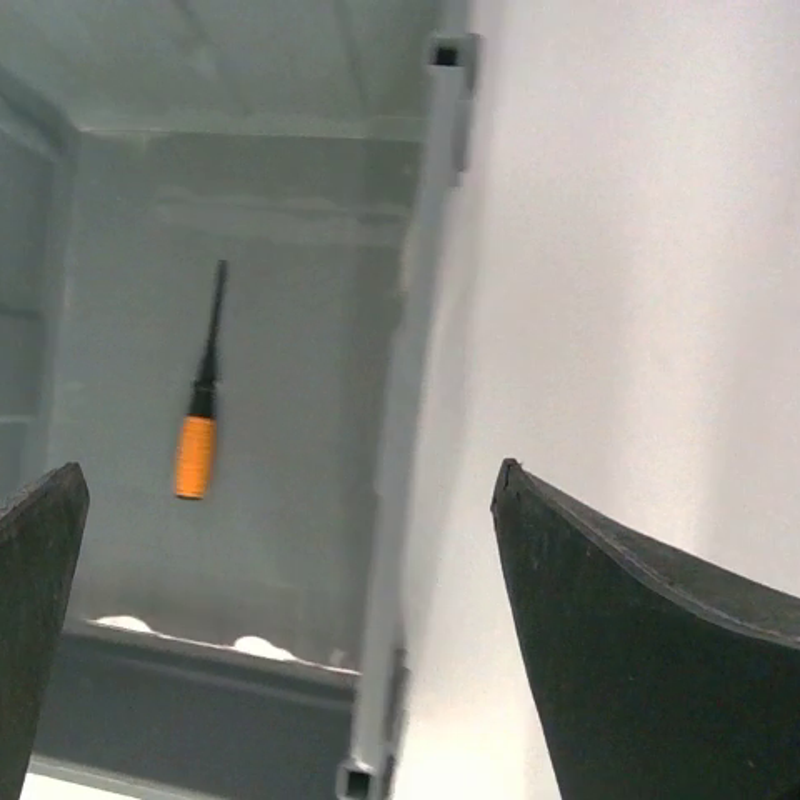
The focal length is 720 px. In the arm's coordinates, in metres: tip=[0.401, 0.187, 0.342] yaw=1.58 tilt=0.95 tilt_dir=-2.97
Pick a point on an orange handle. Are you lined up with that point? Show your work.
Orange handle: pixel (199, 429)
Where the gripper would land if lowered vertically: (405, 446)
Gap right in the picture: about -0.135 m
Gap up in the picture: about 0.011 m
Picture right, in the arm's axes = (cos(yaw), sin(yaw)) = (cos(1.58), sin(1.58)) = (-0.009, 1.000)
Picture up, in the arm's axes = (-sin(yaw), cos(yaw)) = (-1.000, -0.009)
Move = gap right * picture right + gap up * picture up = -0.135 * (-0.009, 1.000) + 0.011 * (-1.000, -0.009) = (-0.010, -0.135) m
Goal = tip + move = (0.401, 0.187) + (-0.010, -0.135) = (0.391, 0.052) m
Length of the move = sqrt((-0.010)^2 + (-0.135)^2) = 0.135 m
Lined up (within 0.02 m)? 0.135 >= 0.02, so no
